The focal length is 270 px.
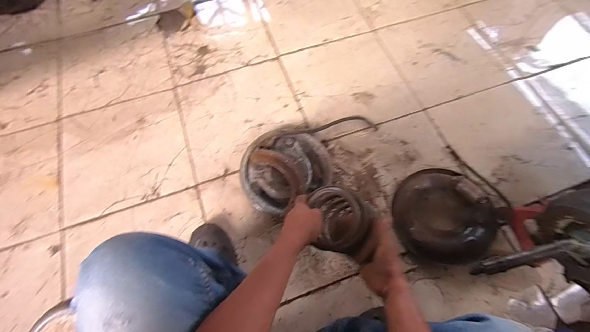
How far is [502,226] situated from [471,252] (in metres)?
0.135

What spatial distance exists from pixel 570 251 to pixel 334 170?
1.786ft

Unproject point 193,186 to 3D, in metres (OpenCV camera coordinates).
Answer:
(-0.317, 0.064, 0.844)

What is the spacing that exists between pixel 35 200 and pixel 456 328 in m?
1.096

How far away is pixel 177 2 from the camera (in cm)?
118.3

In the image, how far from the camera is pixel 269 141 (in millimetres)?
829

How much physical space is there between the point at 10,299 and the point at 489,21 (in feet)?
6.028

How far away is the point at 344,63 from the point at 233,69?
1.377 feet

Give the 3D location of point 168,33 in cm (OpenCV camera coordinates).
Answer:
(-52.0, -54.1, 111.0)

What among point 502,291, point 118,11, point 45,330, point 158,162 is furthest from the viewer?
point 118,11

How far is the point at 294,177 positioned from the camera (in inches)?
31.15

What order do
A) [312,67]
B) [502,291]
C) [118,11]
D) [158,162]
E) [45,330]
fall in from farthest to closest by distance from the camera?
[118,11]
[312,67]
[158,162]
[502,291]
[45,330]

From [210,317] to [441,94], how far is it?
3.287 feet

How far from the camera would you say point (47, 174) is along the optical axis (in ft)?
2.776

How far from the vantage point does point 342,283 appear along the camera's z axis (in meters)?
0.736

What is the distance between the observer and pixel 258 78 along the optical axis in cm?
100.3

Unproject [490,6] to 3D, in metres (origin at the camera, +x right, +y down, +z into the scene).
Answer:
(0.822, -0.669, 1.136)

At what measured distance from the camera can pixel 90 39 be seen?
1076mm

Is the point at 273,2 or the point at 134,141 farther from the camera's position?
the point at 273,2

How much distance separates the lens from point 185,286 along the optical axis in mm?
350

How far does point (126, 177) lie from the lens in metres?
0.849
